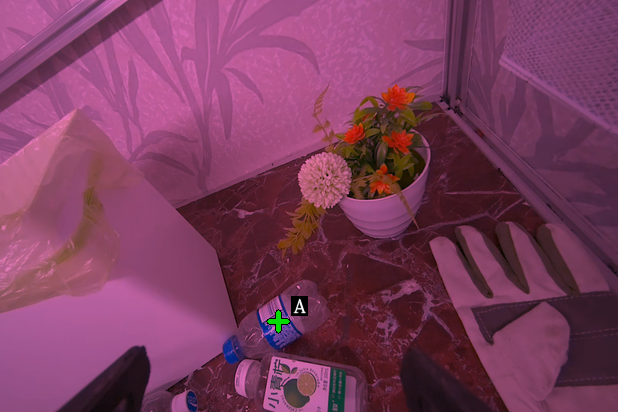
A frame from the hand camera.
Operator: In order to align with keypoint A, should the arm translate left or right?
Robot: Right.
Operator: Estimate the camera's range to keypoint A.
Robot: About 33.6 centimetres.
